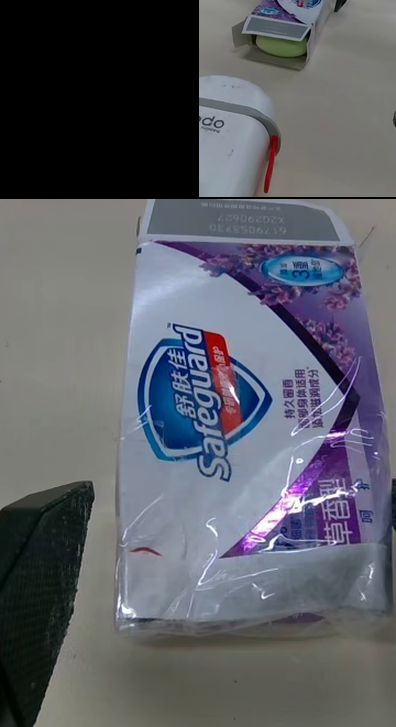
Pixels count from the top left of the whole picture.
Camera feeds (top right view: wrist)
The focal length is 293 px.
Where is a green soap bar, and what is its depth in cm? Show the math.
Position in the image: (281, 47)
Edge pixels: (257, 45), (305, 47)
Apparent size = √((305 - 257)² + (47 - 45)²) = 48 px
Physical size ≈ 4.6 cm
Depth = focal length · physical size / apparent size = 293 · 4.6 / 48 = 28.1 cm
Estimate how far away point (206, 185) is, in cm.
13.7
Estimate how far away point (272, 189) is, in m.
0.181
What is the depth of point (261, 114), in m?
0.176
